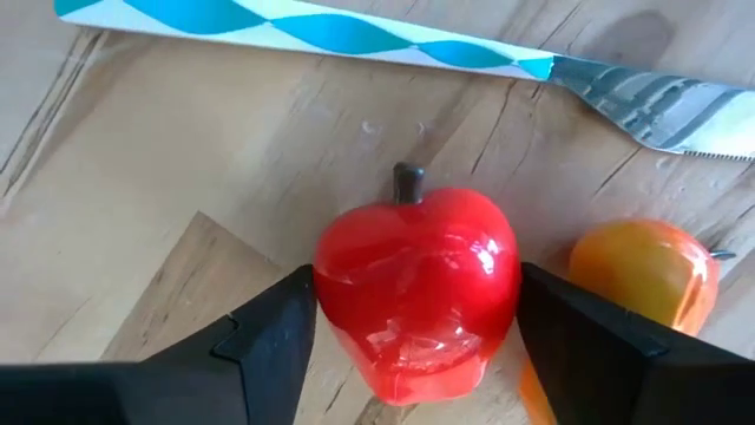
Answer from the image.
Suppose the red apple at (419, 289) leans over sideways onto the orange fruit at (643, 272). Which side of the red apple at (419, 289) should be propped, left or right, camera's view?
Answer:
Right.
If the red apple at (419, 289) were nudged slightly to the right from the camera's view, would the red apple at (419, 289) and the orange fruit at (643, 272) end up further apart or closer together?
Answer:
Closer together.
